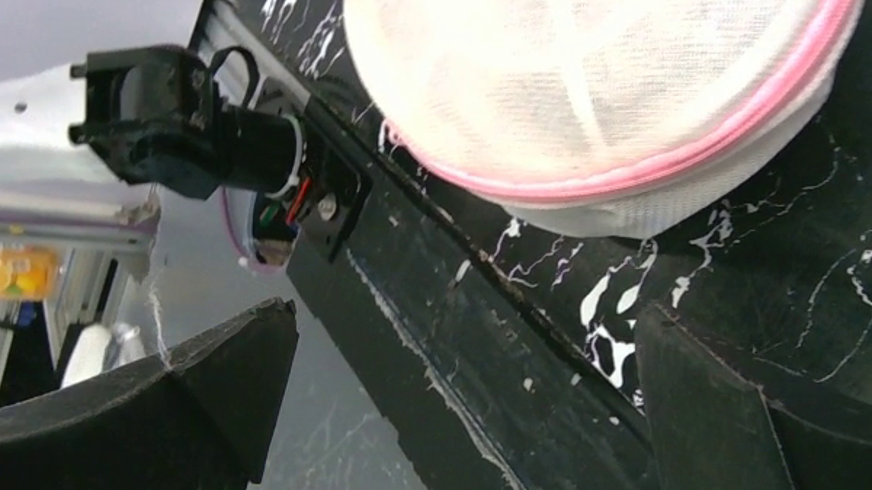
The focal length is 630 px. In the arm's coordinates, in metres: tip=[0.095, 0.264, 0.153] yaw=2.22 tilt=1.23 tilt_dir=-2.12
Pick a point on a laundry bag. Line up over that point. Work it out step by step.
Laundry bag: pixel (602, 23)
Where the gripper would land: (729, 330)
Offset right in the picture ≈ 0.028 m (as if seen from straight overhead; perspective puts the point's pixel left of the landing spot)
Offset up in the picture ≈ 0.072 m
Picture right, in the arm's axes = (cos(yaw), sin(yaw)) = (cos(2.22), sin(2.22)) = (-0.605, 0.797)
Picture up, in the arm's axes = (-sin(yaw), cos(yaw)) = (-0.797, -0.605)
Move = offset right × picture right + offset up × picture up = 0.028 × (-0.605, 0.797) + 0.072 × (-0.797, -0.605) = (-0.074, -0.021) m
Goal = tip + move = (0.095, 0.264) + (-0.074, -0.021) = (0.021, 0.243) m
Distance to move = √((-0.074)² + (-0.021)²) = 0.077 m
Lined up before the move (within 0.02 m)? 0.077 ≥ 0.02, so no
